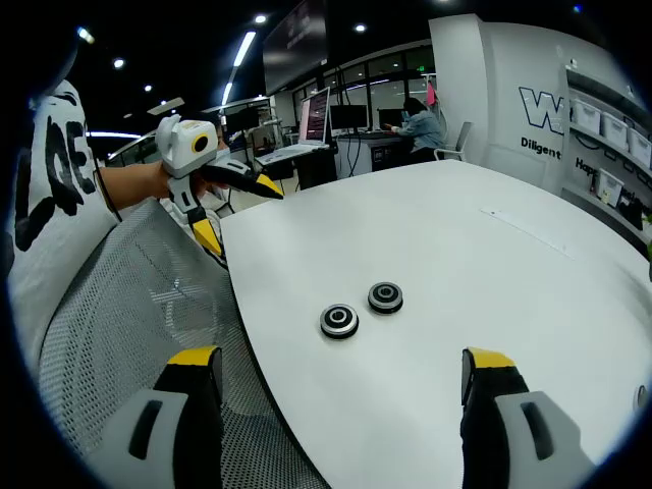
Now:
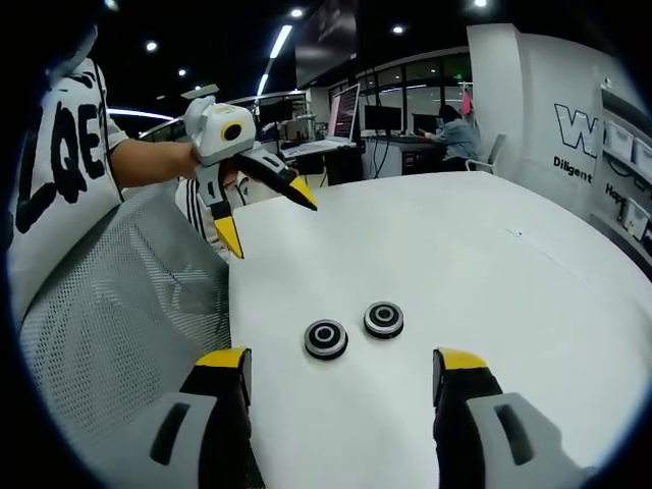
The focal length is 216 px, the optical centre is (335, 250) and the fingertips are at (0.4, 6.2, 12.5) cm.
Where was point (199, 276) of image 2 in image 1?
[204, 288]
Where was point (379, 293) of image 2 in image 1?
[376, 276]
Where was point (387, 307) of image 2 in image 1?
[387, 286]
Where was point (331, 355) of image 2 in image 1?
[345, 334]
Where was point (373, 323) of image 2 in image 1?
[377, 300]
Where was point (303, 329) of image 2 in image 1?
[314, 316]
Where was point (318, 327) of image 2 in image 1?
[332, 311]
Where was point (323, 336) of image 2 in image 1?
[337, 318]
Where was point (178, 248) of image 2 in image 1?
[181, 262]
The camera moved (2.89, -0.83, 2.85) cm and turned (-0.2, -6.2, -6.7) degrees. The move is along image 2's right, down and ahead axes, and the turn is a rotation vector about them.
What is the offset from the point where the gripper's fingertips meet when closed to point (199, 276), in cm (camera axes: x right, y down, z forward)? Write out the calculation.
Match in image 1: (204, 288)
Lens distortion: too large to triangulate
Depth by eye: about 26.5 cm
Right of the camera: about -19.8 cm
Down from the camera: about 3.8 cm
From the fingertips = (right, down, depth) - fingertips = (-19.8, 3.8, 26.5) - (0.4, 6.2, 12.5) = (-20.2, -2.4, 14.0) cm
Between the fingers? no
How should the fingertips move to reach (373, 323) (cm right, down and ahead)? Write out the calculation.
Match in image 1: (377, 300)
Lens distortion: small
Without the rotation = (377, 300) rotated by (0.2, 6.2, 6.7) degrees = (395, 307)
Shift in x = 395 - 373 = 22 px
Pixels from centre = 395 - 335 = 60 px
Depth = (focal length * move right - pixels from centre * move ahead) / shift = (216 * 2.89 - 60 * 2.85) / 22 = (624.24 - 171) / 22 = 453.24 / 22 = 20.6 cm
Right of the camera: about 3.8 cm
Down from the camera: about 7.4 cm
From the fingertips = (right, down, depth) - fingertips = (3.8, 7.4, 20.6) - (0.4, 6.2, 12.5) = (3.4, 1.2, 8.1) cm
Between the fingers? no
